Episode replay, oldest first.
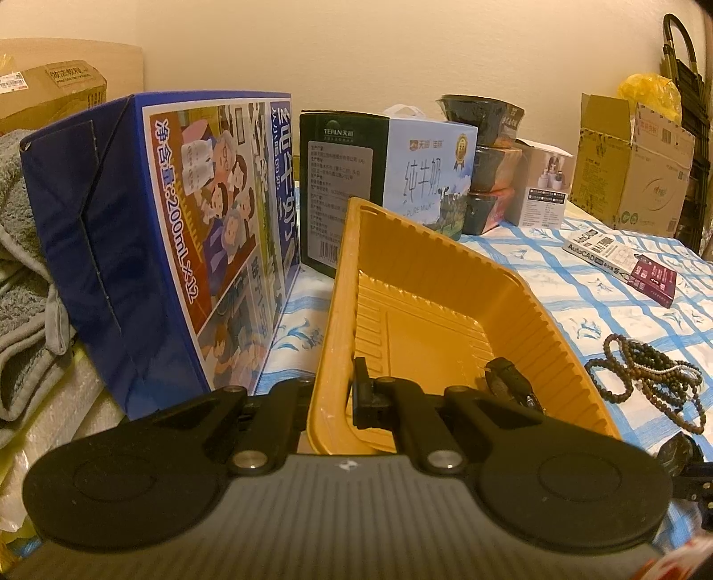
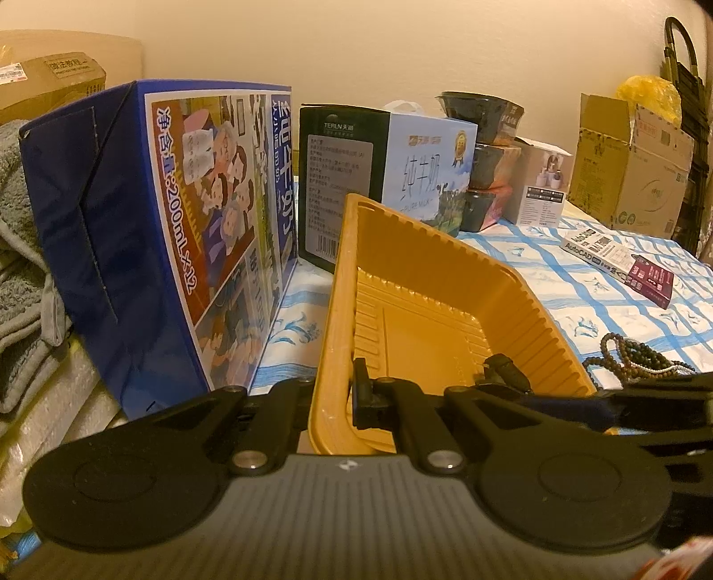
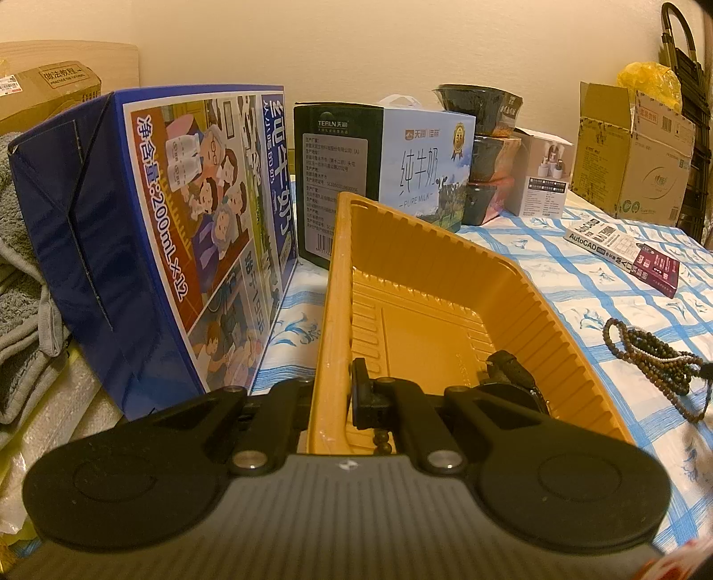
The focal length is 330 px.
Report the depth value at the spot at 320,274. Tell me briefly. Around 0.402 meters.
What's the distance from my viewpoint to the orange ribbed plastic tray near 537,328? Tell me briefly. Somewhere near 0.261 meters.
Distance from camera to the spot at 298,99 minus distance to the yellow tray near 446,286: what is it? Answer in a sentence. The spot at 298,99 is 0.708 meters farther back.
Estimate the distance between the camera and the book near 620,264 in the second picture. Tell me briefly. About 0.469 meters from the camera.
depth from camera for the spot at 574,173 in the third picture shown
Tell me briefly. 0.901 meters or so.
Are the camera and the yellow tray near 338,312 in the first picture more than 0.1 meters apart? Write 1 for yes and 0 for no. 1
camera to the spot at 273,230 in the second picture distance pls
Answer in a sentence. The depth is 0.299 meters.
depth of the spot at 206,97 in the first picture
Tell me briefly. Maybe 0.142 meters.
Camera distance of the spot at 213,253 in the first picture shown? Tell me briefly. About 0.173 meters.
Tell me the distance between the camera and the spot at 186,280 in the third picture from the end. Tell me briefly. 0.145 meters from the camera.
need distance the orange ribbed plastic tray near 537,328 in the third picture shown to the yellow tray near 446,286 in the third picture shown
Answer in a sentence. My estimate is 0.107 meters.
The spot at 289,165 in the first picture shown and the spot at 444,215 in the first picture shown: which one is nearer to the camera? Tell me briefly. The spot at 289,165 in the first picture shown.
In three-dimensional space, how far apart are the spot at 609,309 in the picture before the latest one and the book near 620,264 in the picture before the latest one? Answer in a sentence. I get 0.178 meters.
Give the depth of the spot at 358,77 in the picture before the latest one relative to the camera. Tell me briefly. About 1.011 meters from the camera.
